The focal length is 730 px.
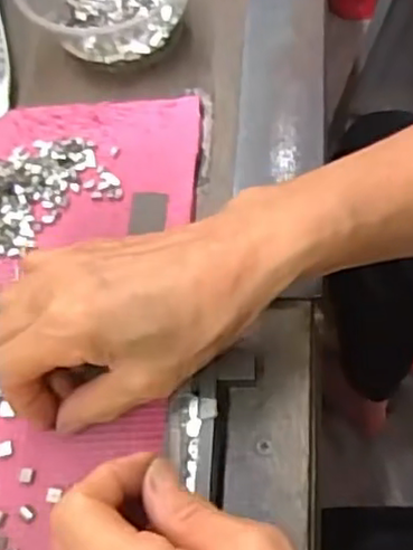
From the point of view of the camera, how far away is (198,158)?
41.3 centimetres

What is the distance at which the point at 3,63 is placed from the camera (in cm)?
45.8

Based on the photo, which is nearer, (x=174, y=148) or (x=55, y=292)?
(x=55, y=292)

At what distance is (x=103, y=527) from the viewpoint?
0.246 metres

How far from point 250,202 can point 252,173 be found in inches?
3.76

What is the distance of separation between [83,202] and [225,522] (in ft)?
0.678

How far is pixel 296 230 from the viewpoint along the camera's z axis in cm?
29.9

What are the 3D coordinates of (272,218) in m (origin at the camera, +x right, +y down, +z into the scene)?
(0.028, -0.024, 0.305)

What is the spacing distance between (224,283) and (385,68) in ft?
2.375

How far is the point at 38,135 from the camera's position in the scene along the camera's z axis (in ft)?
1.422

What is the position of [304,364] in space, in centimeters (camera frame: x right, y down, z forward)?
(4.9, 4.4, 35.7)

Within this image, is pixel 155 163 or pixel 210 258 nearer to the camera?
pixel 210 258

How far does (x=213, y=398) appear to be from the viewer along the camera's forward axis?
1.062 feet

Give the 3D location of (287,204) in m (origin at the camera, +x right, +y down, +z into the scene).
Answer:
(0.034, -0.030, 0.309)

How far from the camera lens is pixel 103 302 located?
0.942 feet

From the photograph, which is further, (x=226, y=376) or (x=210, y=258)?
(x=226, y=376)

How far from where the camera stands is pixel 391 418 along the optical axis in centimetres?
100.0

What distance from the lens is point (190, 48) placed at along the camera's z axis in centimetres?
45.6

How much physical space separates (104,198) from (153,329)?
0.447ft

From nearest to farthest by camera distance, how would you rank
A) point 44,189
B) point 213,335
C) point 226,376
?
point 213,335 < point 226,376 < point 44,189

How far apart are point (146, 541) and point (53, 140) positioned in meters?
0.257

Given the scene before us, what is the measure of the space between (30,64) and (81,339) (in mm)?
261

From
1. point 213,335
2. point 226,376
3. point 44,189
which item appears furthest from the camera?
point 44,189
